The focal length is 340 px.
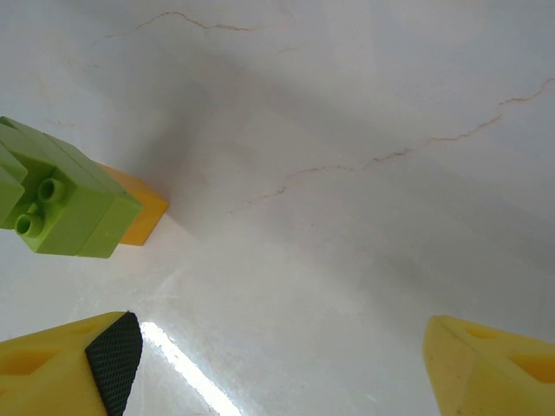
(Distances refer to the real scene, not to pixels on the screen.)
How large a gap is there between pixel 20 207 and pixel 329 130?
145 millimetres

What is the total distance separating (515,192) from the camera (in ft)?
0.498

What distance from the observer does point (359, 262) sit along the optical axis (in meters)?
0.167

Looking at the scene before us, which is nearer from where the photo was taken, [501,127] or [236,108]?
[501,127]

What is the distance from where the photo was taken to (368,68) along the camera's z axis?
18.4 centimetres

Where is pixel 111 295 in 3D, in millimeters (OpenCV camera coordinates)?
(-100, 53, 206)

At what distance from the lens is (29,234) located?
0.130 metres

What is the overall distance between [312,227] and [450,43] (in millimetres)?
118

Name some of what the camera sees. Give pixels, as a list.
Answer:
- orange brick [140,217]

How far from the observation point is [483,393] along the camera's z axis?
6.9 cm

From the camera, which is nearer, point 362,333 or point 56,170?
point 56,170

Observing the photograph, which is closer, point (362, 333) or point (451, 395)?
point (451, 395)

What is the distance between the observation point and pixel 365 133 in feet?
0.582

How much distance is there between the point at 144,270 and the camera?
7.97 inches

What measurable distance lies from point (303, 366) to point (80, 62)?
26.0 centimetres

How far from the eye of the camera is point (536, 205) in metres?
0.148

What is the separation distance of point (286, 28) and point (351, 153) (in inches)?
3.57

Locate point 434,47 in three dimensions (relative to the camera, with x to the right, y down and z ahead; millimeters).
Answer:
(82, -83, 175)
